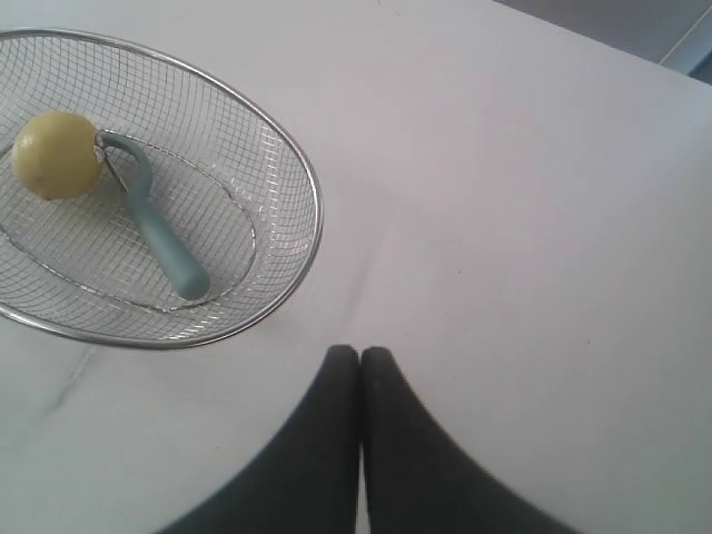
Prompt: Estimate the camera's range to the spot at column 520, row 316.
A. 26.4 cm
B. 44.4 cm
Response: B

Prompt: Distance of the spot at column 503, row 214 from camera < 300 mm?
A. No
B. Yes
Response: A

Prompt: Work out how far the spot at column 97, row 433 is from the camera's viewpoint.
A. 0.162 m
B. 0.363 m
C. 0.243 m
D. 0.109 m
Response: B

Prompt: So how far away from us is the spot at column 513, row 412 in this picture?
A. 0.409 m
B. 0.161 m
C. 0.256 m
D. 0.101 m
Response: A

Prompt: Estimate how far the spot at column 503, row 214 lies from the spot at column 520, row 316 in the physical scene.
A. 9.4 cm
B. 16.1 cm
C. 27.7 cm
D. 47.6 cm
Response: A

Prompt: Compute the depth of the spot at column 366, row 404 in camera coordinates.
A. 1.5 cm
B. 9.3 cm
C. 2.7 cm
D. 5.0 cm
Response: B

